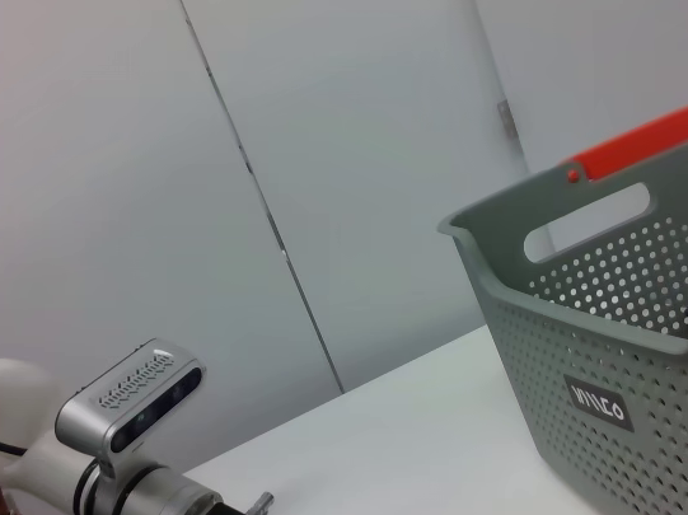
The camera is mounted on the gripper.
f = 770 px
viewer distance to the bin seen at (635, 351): 36.0 cm
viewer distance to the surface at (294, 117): 87.6 cm
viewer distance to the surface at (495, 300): 49.3 cm
